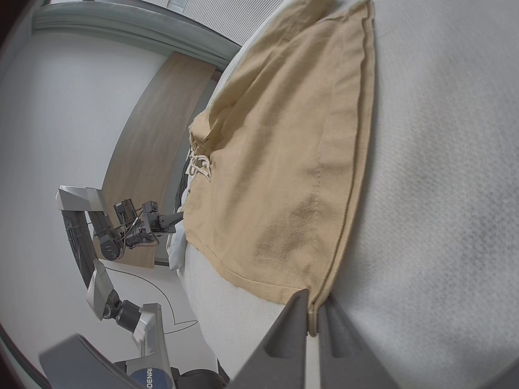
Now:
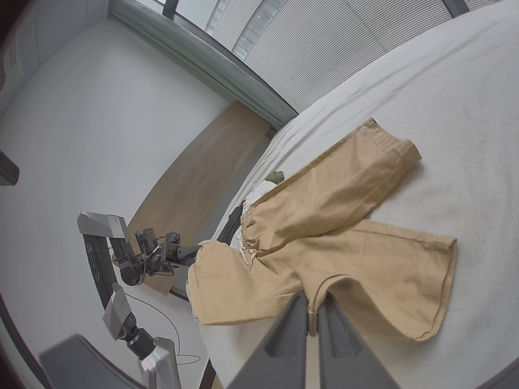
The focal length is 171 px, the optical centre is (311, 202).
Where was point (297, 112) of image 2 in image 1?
[240, 45]
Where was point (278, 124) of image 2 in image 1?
[223, 63]
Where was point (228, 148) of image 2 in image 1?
[174, 101]
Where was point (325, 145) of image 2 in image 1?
hidden
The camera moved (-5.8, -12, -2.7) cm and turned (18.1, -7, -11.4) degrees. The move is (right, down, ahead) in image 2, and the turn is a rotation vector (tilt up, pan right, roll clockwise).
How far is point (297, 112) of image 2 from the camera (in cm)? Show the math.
Match in image 1: (240, 45)
Lens distortion: too large to triangulate
Estimated depth ~ 135.7 cm
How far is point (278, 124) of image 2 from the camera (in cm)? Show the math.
Match in image 1: (223, 63)
Lens distortion: too large to triangulate
Estimated depth ~ 140.7 cm
